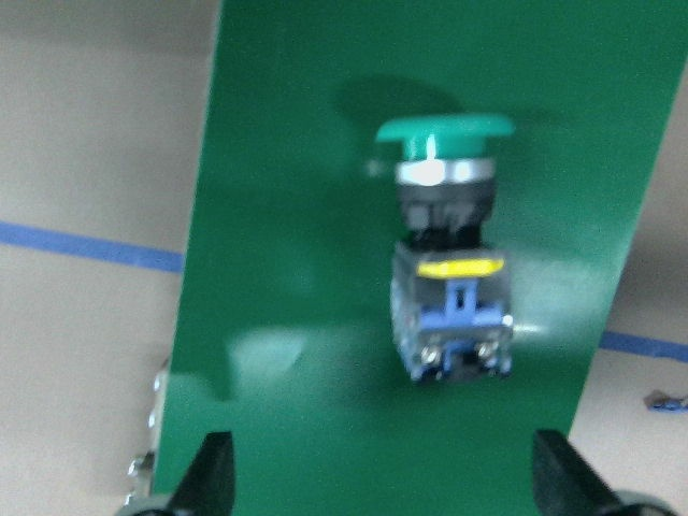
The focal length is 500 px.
So how much further back is pixel (40, 166) than pixel (479, 24), then in cm? Just the number.
6.4

Pick the farther one: pixel (562, 355) or pixel (392, 19).
pixel (562, 355)

Quick one: depth of pixel (540, 384) in cm? Just the number.
18.4

Estimate, in the real 3D scene, the distance from pixel (540, 384) to pixel (513, 400). Report lengths in cm. Just the number.
1.2

how far away is pixel (562, 355) from pixel (479, 24)
Report lengths in cm. Just the number.
11.8

What's the distance to pixel (513, 400) from the camera position in cm? Just the number.
18.4

